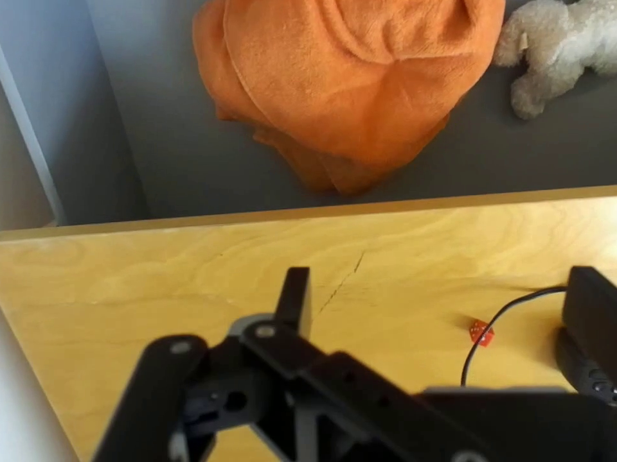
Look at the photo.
what's the real distance point [114, 188] to point [612, 163] 59.4cm.
camera to point [448, 95] distance pls 39.5cm.
Quick check: how far is point [448, 95] from point [472, 437]? 36.8cm.
